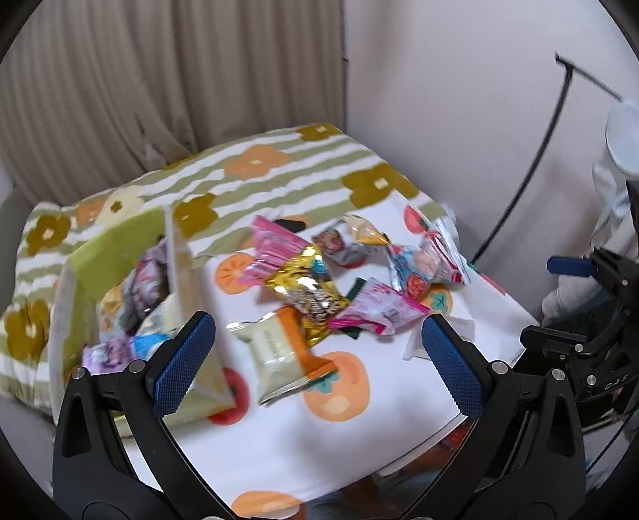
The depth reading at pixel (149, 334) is 23.6 cm.
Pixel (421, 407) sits 24.5 cm from the camera.
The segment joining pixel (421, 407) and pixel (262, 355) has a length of 21.3 cm.
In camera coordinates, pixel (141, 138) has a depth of 96.1 cm.
